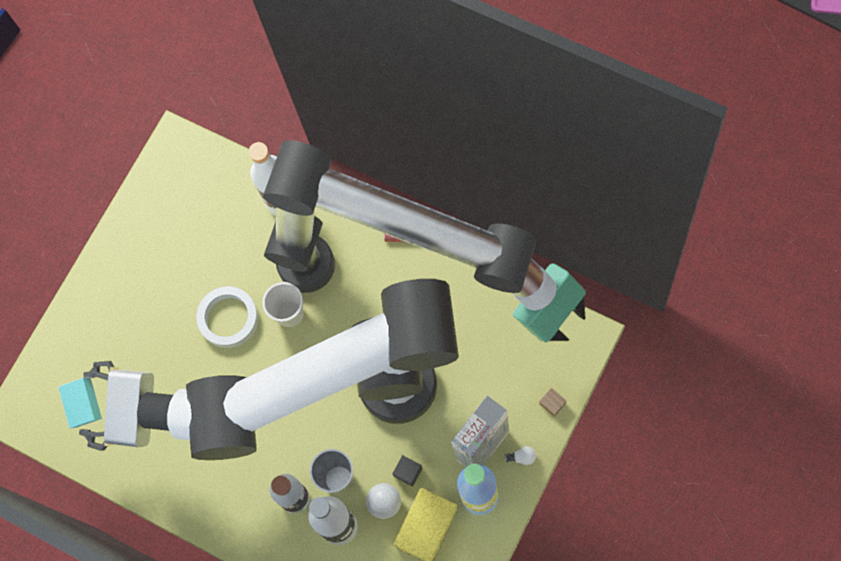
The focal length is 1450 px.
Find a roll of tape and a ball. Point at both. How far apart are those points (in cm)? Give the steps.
Roll of tape: pixel (217, 297), depth ≈ 248.7 cm
Ball: pixel (383, 500), depth ≈ 232.5 cm
Gap in the image plane ≈ 43.3 cm
Depth gap = 248.7 − 232.5 = 16.2 cm
Distance = √(gap in the image plane² + depth gap²) = √(43.3² + 16.2²) = 46.2 cm
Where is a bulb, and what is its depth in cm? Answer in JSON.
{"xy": [522, 456], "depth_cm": 235.8}
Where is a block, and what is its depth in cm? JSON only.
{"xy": [407, 471], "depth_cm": 235.7}
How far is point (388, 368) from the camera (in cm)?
217.9
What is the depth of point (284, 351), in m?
2.468
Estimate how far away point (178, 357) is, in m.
2.480
